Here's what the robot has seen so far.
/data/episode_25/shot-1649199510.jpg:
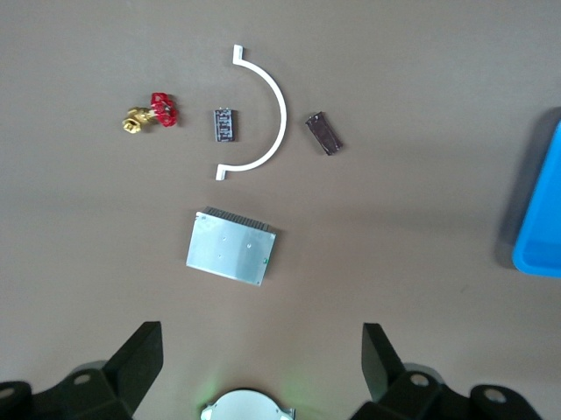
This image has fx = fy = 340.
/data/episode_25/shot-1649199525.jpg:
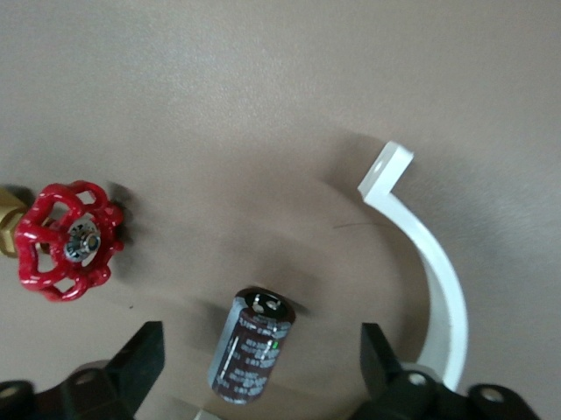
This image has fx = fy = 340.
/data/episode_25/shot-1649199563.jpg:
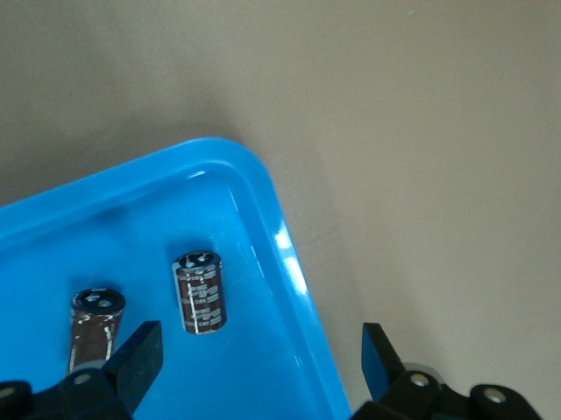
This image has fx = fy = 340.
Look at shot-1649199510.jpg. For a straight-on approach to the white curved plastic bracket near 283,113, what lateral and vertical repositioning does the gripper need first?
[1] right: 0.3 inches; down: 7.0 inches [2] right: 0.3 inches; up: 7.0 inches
[2]
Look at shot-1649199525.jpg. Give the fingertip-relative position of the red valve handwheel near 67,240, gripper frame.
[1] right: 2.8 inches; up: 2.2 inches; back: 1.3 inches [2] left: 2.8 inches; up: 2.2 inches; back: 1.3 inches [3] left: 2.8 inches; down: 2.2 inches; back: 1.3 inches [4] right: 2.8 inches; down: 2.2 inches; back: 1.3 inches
[2]
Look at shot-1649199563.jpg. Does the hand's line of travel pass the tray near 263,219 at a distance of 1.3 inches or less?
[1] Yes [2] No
[2]
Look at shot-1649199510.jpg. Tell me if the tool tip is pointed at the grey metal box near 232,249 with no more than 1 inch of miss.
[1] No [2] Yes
[1]
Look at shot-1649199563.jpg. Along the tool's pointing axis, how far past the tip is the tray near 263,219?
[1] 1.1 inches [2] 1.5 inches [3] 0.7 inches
[2]
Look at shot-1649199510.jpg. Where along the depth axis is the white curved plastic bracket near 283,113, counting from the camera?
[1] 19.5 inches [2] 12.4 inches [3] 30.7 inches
[1]
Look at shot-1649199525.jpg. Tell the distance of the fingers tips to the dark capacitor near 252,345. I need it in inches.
0.5 inches
